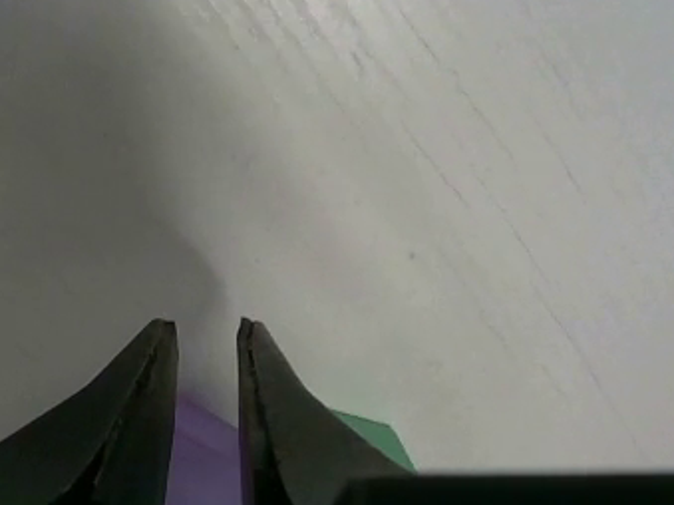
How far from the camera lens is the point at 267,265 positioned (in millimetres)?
170

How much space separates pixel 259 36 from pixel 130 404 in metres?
0.081

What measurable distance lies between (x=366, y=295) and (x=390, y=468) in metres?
0.097

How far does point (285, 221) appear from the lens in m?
0.166

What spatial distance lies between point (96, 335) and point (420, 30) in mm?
93

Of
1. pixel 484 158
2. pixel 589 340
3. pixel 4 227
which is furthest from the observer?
pixel 589 340

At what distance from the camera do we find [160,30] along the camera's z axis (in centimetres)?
14.3

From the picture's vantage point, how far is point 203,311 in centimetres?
17.0

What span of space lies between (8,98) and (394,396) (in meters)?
0.113

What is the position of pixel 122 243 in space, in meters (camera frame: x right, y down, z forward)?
(-0.045, -0.002, 0.159)

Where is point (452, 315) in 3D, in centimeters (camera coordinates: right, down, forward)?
(2.7, 1.5, 18.9)

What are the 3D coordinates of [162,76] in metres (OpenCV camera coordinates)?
(-0.034, -0.034, 0.147)

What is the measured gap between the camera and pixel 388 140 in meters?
0.165

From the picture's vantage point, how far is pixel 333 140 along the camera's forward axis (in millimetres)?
162

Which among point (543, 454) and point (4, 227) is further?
point (543, 454)

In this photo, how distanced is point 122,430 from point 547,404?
14.5cm

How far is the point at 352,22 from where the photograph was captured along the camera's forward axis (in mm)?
153

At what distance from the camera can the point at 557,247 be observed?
0.188m

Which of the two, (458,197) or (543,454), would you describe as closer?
(458,197)

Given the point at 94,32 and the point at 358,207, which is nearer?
the point at 94,32

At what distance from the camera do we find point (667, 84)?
177 mm

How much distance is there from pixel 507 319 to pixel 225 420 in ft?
0.236

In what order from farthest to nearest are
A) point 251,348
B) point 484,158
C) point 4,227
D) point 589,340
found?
1. point 589,340
2. point 484,158
3. point 4,227
4. point 251,348
